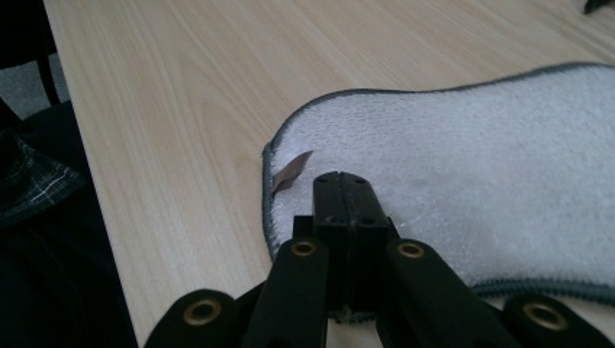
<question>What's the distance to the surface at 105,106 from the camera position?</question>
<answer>Its depth is about 183 mm.</answer>
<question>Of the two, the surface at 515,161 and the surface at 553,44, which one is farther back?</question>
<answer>It would be the surface at 553,44.</answer>
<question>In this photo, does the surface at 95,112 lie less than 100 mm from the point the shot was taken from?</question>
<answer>No.</answer>
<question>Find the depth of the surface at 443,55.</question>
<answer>164 mm, roughly.</answer>
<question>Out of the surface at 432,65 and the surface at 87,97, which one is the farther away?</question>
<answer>The farther one is the surface at 87,97.</answer>
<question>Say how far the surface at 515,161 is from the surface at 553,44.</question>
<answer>It's about 74 mm.</answer>
